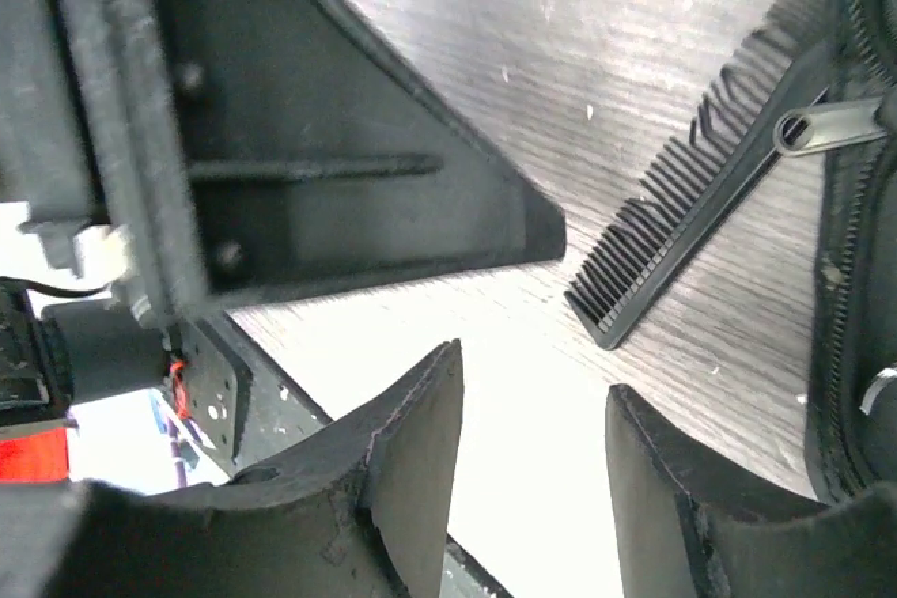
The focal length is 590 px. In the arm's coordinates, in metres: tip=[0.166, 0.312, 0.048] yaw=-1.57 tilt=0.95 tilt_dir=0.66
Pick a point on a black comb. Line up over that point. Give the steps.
Black comb: at (712, 163)
Spot straight below the gripper: (606, 368)
Error right in the picture ≈ 0.031 m
Error up in the picture ≈ 0.057 m
Picture right, in the arm's axes = (cos(yaw), sin(yaw)) = (cos(-1.57), sin(-1.57)) = (0.001, -1.000)
Picture up, in the arm's axes = (-sin(yaw), cos(yaw)) = (1.000, 0.001)
Move = error right × picture right + error up × picture up = 0.031 × (0.001, -1.000) + 0.057 × (1.000, 0.001) = (0.057, -0.031) m
Target = tip + move = (0.166, 0.312) + (0.057, -0.031) = (0.223, 0.281) m
Length of the move = √(0.057² + (-0.031)²) = 0.065 m
Lined up before moving (within 0.02 m)? 0.065 ≥ 0.02, so no
